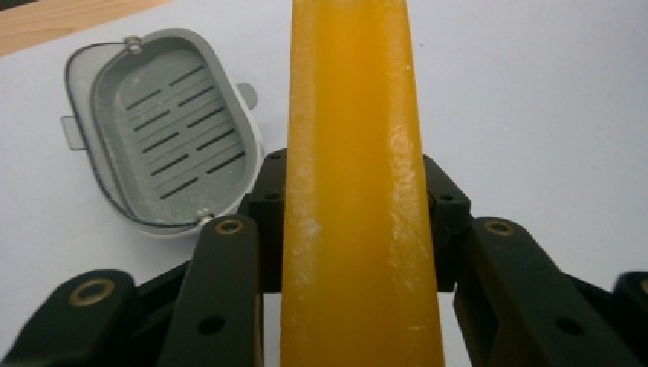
<question>Given 9 centimeters, is the slotted drain insert at (164, 133) nearer the camera than that? (Y/N)</question>
<answer>N.</answer>
<question>How far does point (385, 152) lie from the point of view of this shot? Report lengths in centimetres.</question>
<answer>7.7</answer>
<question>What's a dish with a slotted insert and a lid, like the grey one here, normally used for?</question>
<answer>It's normally used to hold a bar of soap and let it drain.</answer>
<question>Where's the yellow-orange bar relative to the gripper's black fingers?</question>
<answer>Between the fingers</answer>
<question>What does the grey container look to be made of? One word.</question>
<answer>Plastic</answer>
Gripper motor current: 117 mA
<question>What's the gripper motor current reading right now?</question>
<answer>The gripper motor current is 117 mA.</answer>
